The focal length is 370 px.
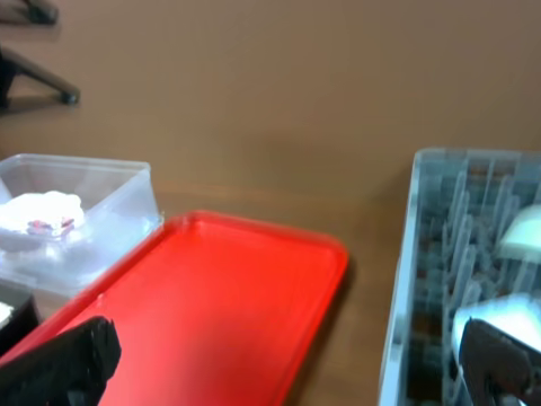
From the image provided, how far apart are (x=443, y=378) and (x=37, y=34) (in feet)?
2.815

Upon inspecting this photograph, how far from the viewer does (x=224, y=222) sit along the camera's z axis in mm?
589

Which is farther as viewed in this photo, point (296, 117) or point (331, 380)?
point (296, 117)

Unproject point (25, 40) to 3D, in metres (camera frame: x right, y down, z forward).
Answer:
(-0.477, -0.318, 0.729)

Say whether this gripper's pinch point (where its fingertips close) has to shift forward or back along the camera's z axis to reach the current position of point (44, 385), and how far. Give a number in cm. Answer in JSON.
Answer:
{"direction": "back", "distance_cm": 2.5}

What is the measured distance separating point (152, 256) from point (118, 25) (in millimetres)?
396

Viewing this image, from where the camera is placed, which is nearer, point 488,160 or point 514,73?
point 514,73

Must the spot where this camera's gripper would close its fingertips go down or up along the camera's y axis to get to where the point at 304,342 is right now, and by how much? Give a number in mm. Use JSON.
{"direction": "down", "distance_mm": 109}

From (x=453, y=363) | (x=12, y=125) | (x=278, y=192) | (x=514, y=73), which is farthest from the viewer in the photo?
(x=12, y=125)

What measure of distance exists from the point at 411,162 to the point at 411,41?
0.567 ft

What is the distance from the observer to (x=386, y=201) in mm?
595

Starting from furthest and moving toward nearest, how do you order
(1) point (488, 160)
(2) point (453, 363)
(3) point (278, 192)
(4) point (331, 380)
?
(3) point (278, 192) → (1) point (488, 160) → (4) point (331, 380) → (2) point (453, 363)

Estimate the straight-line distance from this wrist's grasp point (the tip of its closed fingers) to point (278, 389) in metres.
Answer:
0.285

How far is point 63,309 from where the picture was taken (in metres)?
0.457

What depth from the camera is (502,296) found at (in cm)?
38.6

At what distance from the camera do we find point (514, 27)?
0.412m

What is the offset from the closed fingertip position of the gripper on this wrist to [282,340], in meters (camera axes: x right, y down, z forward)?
(0.009, 0.113, 0.298)

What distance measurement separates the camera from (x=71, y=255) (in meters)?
0.473

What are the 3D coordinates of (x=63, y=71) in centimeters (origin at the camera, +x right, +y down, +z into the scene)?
(-40.6, -25.9, 73.2)

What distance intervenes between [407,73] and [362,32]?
8.2cm

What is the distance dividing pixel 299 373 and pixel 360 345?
0.070 meters

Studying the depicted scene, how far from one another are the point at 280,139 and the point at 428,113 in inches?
9.32

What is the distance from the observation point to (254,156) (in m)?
0.654

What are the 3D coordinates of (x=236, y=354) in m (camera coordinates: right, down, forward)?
(-0.036, 0.159, 0.386)

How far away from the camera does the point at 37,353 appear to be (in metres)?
0.072

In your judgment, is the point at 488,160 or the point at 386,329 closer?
the point at 386,329

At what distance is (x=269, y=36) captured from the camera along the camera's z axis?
534 mm
